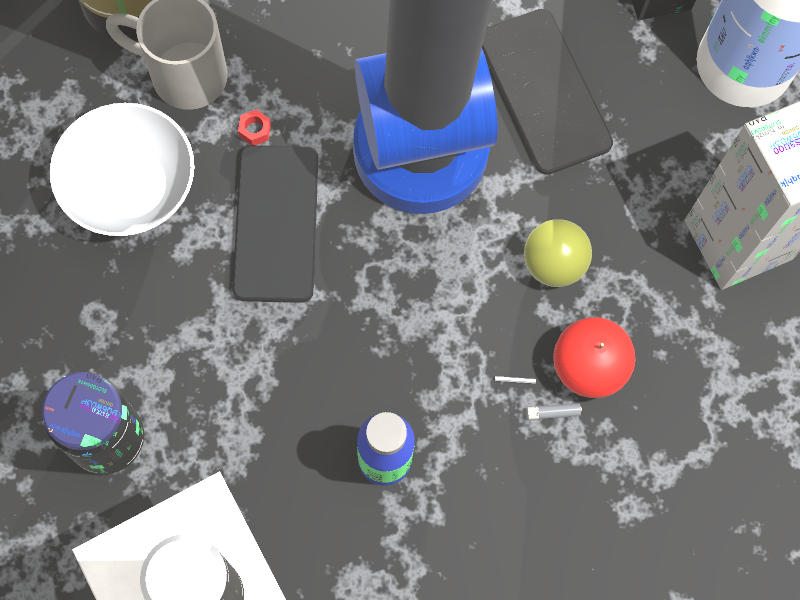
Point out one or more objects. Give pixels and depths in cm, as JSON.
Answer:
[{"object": "battery", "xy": [554, 411], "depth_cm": 112.1}]

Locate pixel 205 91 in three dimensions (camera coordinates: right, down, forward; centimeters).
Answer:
(-16.9, -18.1, 118.2)

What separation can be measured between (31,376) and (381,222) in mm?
322

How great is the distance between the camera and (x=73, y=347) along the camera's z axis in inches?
44.83

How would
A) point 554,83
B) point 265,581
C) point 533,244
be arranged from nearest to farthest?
point 265,581 → point 533,244 → point 554,83

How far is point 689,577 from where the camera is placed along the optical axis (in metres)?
1.09

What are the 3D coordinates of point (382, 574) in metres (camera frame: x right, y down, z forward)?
(-0.014, 0.220, 1.089)

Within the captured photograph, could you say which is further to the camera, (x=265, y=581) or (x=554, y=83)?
(x=554, y=83)

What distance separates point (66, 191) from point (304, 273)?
21.3 cm

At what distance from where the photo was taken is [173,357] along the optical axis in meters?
1.14

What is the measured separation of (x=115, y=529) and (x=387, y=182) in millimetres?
372

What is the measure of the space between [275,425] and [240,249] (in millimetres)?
154

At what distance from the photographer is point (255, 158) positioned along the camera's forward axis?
1.18 metres

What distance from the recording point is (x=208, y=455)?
1.11 metres

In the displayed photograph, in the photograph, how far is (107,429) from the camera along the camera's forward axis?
3.309ft

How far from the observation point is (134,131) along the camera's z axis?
1.18 m

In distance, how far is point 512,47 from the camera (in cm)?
122.1

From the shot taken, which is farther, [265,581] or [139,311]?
[139,311]
